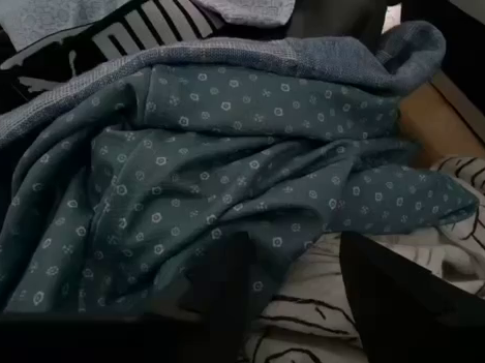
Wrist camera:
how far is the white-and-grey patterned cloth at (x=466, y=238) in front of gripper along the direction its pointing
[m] 0.062 m
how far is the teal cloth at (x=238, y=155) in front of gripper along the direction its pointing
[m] 0.016 m
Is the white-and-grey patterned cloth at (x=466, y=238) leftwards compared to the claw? no
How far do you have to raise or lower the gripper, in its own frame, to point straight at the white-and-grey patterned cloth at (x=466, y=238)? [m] down 0.033 m
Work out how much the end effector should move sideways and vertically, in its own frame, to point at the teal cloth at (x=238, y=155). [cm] left 1.8 cm, up 2.5 cm
